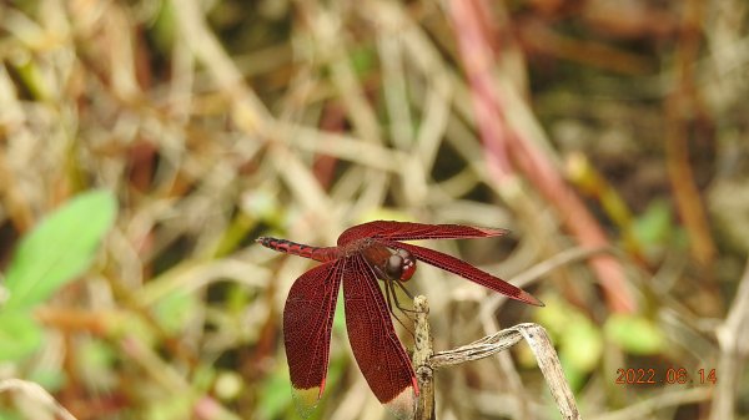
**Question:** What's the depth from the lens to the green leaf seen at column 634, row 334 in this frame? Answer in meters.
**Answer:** 0.301 meters

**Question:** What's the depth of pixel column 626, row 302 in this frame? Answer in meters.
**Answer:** 0.325 meters

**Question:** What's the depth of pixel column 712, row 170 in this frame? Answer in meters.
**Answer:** 0.370 meters

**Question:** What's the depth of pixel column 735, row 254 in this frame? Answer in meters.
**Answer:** 0.358 meters

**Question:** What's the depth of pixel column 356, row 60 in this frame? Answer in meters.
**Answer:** 0.381 meters

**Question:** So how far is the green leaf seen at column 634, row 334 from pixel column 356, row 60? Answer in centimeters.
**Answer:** 12.5 centimeters

